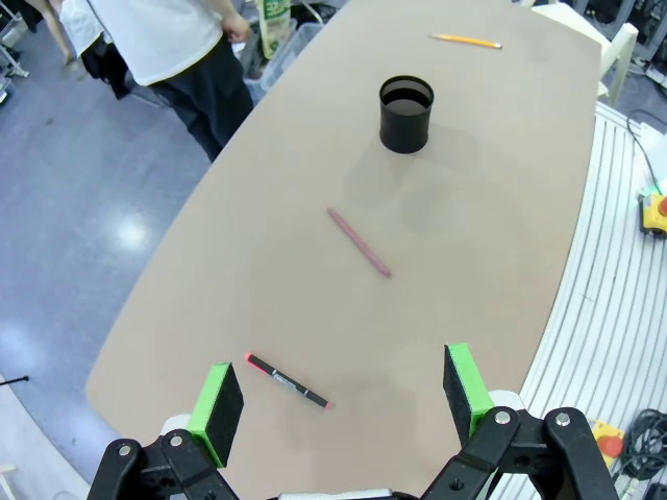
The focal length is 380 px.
> distance camera pixel (x=634, y=76)
a. 37.0 inches b. 66.8 inches c. 120.6 inches d. 217.7 inches
b
> Checking: how far is pixel (x=372, y=290) from pixel (x=247, y=346)?
a. 7.9 inches b. 4.1 inches
a
> the camera and pixel (x=149, y=125) more than 41 inches apart?
a. No b. Yes
b
> Say the depth of pixel (x=215, y=182).
a. 37.8 inches b. 24.8 inches
b
> the depth at pixel (x=247, y=346)?
a. 5.4 inches b. 2.7 inches c. 10.6 inches d. 20.9 inches
d
